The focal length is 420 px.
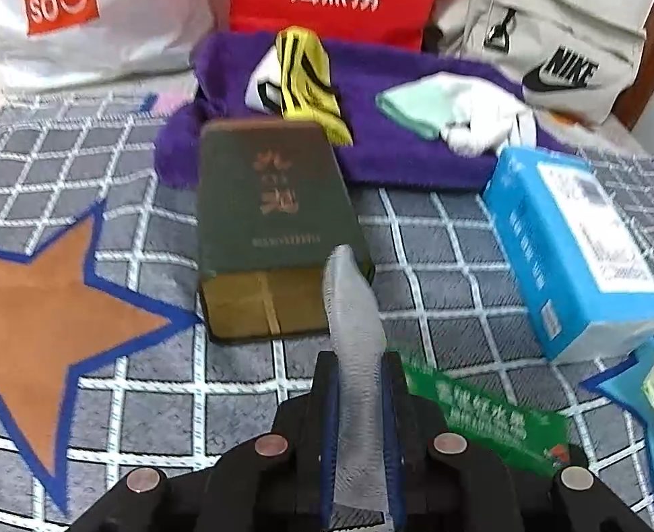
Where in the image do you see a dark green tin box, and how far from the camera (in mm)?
(269, 223), 187 mm

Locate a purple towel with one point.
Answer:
(397, 156)

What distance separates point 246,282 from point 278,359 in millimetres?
56

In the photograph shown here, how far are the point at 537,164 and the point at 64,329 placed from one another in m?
0.329

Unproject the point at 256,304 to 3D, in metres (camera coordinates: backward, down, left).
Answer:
(-0.192, 0.018, 0.033)

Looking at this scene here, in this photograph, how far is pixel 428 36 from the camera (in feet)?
1.505

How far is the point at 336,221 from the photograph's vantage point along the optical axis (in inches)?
7.69

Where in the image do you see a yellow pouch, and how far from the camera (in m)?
(306,81), 0.299 m

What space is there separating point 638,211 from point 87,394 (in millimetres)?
528

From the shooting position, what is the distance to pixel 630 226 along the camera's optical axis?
325 mm

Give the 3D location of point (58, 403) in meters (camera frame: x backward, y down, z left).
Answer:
(-0.172, 0.070, 0.139)

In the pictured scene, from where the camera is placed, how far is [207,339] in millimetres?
211

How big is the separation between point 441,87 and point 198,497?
401 millimetres

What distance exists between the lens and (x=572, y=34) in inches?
15.96

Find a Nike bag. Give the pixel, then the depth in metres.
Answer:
[552, 61], 0.423 metres

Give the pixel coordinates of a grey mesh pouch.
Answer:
(353,324)

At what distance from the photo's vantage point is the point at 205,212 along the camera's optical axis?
0.189 metres

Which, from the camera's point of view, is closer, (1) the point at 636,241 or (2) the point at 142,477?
(2) the point at 142,477

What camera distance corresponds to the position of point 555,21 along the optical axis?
395 mm

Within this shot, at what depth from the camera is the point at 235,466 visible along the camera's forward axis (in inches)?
2.71

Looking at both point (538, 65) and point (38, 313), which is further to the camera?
point (538, 65)

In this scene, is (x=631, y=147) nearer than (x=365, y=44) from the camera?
No

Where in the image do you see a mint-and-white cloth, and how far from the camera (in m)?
(451, 108), 0.379 m
